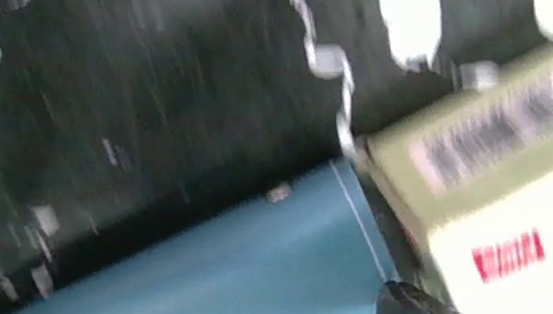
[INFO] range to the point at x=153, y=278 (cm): 14.1
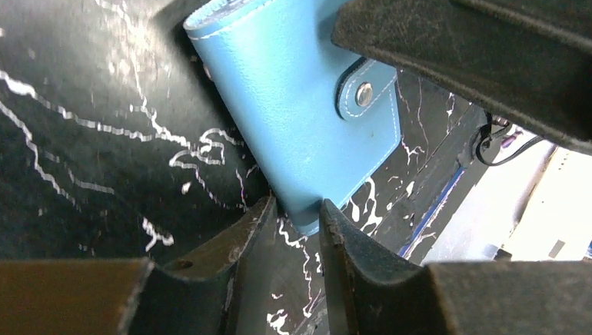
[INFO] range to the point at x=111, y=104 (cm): 9.3
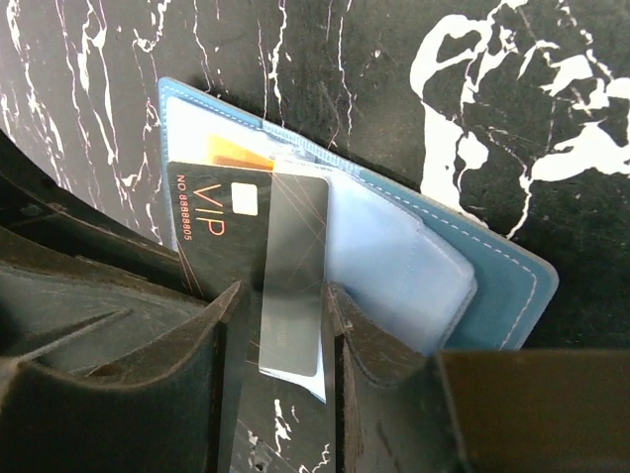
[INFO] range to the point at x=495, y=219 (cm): 10.7
